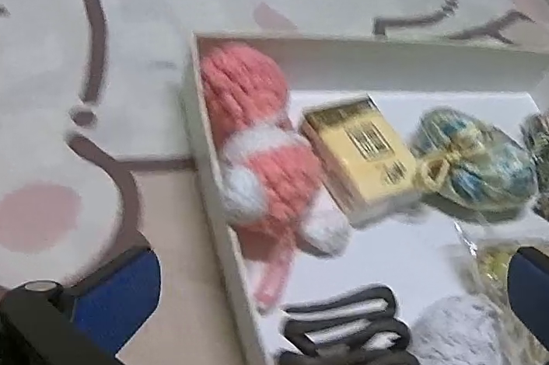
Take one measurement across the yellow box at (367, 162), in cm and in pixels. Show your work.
Real span ≈ 7.7 cm
Edges: (336, 102), (393, 212)
Span in the image = √((393 − 336)² + (212 − 102)²) = 124 px
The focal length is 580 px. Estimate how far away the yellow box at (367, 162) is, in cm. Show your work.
Depth = focal length × real span ÷ span in the image = 580 × 7.7 ÷ 124 = 36.0 cm
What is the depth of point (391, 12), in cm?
49.9
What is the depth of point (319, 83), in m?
0.391
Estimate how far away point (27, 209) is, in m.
0.263
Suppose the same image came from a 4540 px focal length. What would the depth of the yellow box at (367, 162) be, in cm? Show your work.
Depth = focal length × real span ÷ span in the image = 4540 × 7.7 ÷ 124 = 281.9 cm
